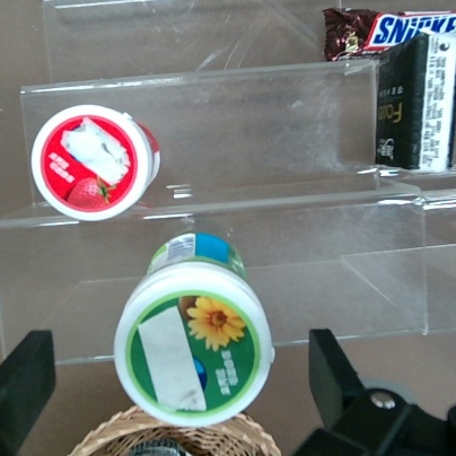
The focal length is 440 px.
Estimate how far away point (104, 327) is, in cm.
23.6
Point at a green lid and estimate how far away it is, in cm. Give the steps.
Location: (193, 341)
Edge pixels: (115, 368), (260, 301)
Span in the image = √((260 - 115)² + (368 - 301)²) = 160 px
Real span ≈ 5.4 cm
Depth = focal length · real span / span in the image = 440 · 5.4 / 160 = 14.8 cm
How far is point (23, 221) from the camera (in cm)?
22.3
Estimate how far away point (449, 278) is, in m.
0.24
